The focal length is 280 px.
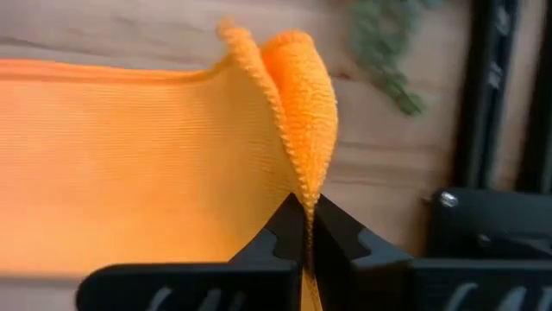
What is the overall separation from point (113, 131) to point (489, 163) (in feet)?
0.892

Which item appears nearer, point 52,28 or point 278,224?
point 278,224

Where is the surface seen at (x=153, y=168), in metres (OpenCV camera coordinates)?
(-0.091, 0.009, 0.199)

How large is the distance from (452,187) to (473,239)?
0.042 meters

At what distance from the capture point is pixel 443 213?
19.7cm

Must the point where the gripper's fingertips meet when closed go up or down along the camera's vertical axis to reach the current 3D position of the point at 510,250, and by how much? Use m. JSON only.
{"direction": "down", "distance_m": 0.044}

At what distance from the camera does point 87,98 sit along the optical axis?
0.194 meters

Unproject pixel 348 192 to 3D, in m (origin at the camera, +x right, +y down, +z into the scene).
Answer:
(0.052, 0.027, 0.214)

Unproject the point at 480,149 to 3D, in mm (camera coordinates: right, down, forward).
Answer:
(145, -5, 201)

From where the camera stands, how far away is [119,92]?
0.641 feet

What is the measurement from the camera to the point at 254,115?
0.185m

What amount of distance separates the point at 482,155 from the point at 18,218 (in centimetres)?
33.5

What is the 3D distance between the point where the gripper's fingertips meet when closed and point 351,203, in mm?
116

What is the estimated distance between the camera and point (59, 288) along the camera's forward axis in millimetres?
208

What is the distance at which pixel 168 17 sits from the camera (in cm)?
19.7

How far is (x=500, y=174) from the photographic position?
0.700 ft

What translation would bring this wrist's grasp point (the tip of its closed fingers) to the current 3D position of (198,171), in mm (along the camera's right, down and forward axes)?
(-70, -8, 92)

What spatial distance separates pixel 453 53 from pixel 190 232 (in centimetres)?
23.7

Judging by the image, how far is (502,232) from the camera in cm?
19.5

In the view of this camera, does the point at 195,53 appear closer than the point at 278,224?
No

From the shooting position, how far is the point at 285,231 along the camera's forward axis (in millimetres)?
71

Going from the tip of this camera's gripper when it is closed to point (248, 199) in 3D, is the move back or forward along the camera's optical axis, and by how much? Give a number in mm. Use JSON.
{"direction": "forward", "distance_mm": 84}

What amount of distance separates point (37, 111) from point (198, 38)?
123mm

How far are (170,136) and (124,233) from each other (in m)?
0.077
